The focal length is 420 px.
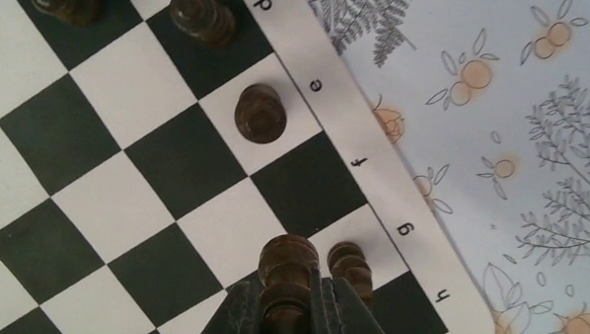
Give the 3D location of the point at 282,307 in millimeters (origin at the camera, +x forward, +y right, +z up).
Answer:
(87, -3, -29)

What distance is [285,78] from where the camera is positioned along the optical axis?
17.0cm

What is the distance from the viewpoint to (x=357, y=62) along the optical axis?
17.2cm

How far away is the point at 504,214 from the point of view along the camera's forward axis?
190mm

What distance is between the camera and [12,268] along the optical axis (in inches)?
7.13

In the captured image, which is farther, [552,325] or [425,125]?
[552,325]

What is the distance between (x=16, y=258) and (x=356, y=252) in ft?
0.485

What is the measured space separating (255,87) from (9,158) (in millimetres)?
106

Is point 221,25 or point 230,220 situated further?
point 230,220

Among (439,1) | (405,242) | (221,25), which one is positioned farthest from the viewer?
(405,242)

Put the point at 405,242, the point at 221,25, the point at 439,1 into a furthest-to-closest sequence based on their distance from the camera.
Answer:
the point at 405,242 → the point at 439,1 → the point at 221,25

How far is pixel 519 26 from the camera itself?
0.565 ft

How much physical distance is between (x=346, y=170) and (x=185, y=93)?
2.89 inches

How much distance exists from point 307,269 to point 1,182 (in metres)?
0.143

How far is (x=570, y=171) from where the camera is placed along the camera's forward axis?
187mm

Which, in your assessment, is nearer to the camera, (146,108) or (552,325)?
(146,108)

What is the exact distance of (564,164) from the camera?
0.187 meters

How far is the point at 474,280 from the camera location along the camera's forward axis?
196 mm

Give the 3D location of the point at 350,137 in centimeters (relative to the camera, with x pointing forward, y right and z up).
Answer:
(17.7, 2.3, 1.2)

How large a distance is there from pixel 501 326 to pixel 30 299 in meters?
0.216

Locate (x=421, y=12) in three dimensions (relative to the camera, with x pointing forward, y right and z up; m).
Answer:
(0.169, 0.051, 0.062)

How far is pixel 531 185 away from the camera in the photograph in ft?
0.616

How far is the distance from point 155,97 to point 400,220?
0.115 meters
